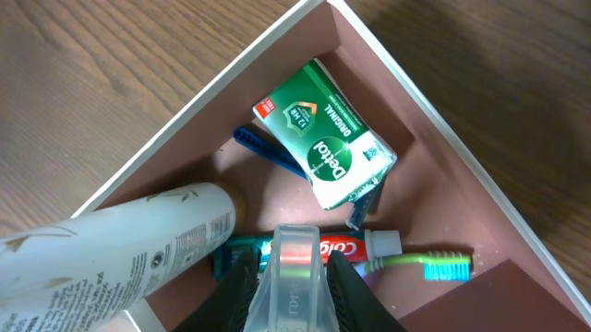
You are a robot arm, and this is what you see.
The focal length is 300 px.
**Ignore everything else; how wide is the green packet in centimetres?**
4.6

